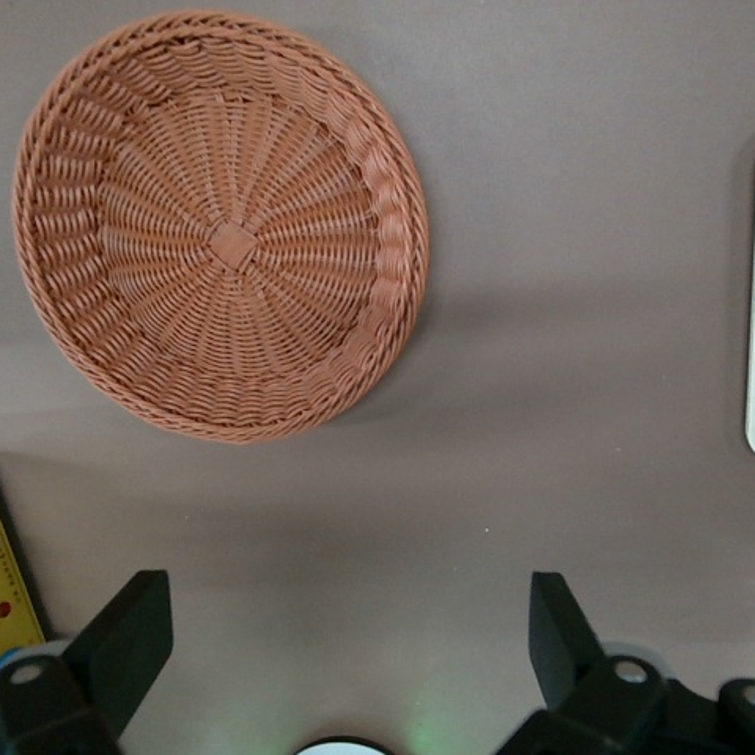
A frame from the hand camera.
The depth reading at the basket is 45.7 centimeters.
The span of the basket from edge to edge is 28.8 centimeters.
